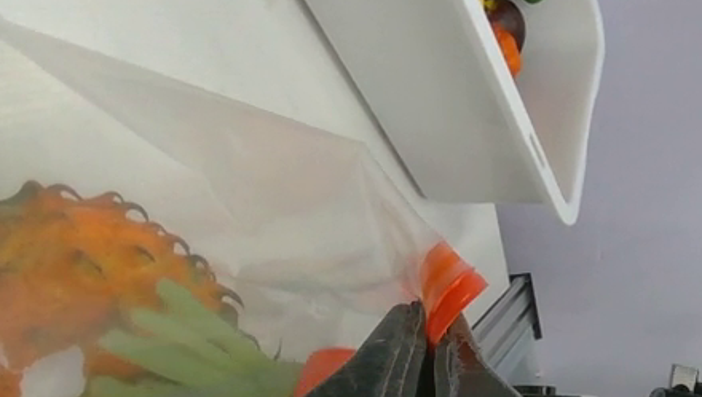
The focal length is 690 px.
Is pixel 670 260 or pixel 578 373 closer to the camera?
pixel 670 260

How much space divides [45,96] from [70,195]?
0.169 ft

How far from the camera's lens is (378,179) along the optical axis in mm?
582

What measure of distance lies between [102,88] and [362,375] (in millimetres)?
330

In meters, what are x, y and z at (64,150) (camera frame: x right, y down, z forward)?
(-0.138, -0.023, 0.366)

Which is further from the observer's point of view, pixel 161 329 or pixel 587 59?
pixel 587 59

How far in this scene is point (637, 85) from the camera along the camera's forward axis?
76.8cm

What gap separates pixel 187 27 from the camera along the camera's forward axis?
0.449 m

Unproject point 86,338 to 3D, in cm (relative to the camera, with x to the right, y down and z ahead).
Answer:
(-10.9, 5.9, 30.4)

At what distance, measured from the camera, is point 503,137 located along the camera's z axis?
54.2cm

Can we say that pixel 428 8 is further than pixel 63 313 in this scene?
Yes

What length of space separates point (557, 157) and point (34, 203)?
46.4cm

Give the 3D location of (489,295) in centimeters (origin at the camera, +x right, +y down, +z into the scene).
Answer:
(16.4, 11.5, 80.0)

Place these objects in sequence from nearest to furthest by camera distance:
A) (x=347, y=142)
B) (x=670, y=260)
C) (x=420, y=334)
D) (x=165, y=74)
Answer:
1. (x=420, y=334)
2. (x=165, y=74)
3. (x=347, y=142)
4. (x=670, y=260)

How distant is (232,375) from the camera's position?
0.312 metres

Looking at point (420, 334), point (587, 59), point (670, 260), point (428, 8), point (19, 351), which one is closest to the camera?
point (420, 334)

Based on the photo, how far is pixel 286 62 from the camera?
0.526 meters

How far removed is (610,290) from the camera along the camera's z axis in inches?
33.28

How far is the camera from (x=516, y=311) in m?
0.849

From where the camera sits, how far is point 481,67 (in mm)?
487

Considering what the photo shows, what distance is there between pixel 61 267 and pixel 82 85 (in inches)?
4.35

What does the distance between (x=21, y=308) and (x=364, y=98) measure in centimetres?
34.9

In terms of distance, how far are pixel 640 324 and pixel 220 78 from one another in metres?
0.631
